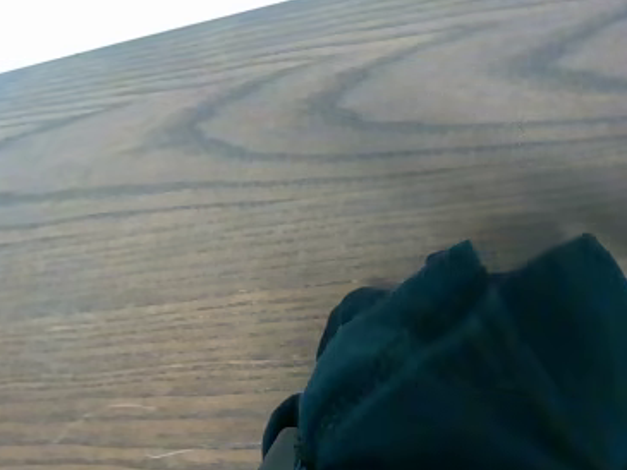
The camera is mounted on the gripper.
Operator: Would you say the spot at (227, 144) or the spot at (86, 67) is farther from the camera?
Robot: the spot at (86, 67)
Operator: Would you say the spot at (143, 403) or the spot at (42, 241) is farther from the camera?
Robot: the spot at (42, 241)
Operator: Looking at this photo, what's the depth of the spot at (380, 144) (inches)? Say it as you would aloud.
Robot: eleven inches
Operator: Tell me the distance from the viewpoint to the spot at (339, 112). (in inches) Say it as you would aloud.
Robot: twelve inches
Operator: the depth at the spot at (110, 234) (inches)? Say it as you would aloud.
Robot: twelve inches
